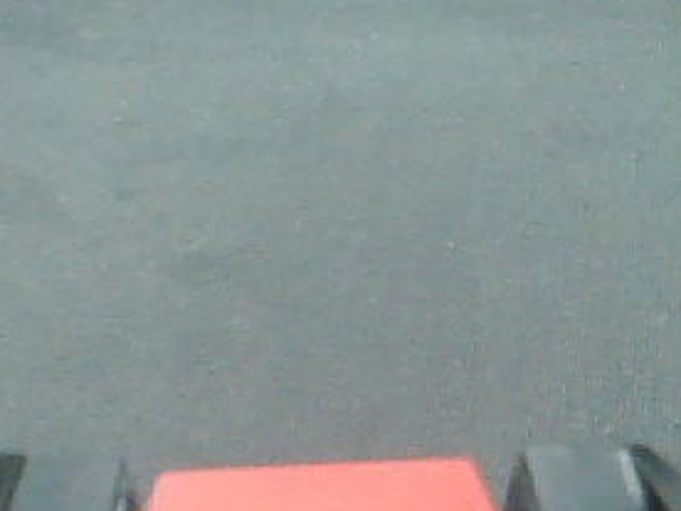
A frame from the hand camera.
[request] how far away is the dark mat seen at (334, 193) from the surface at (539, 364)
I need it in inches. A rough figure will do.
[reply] They're about 7 in apart.
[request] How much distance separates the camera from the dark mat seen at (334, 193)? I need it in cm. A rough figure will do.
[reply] The dark mat seen at (334, 193) sits about 68 cm away.
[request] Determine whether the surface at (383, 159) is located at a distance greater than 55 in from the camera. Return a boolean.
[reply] false
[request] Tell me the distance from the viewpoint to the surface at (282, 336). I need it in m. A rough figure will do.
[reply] Looks like 0.57 m.
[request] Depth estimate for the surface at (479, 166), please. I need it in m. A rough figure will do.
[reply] The surface at (479, 166) sits about 0.69 m away.
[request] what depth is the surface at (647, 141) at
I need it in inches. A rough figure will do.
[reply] It's 27 in away.
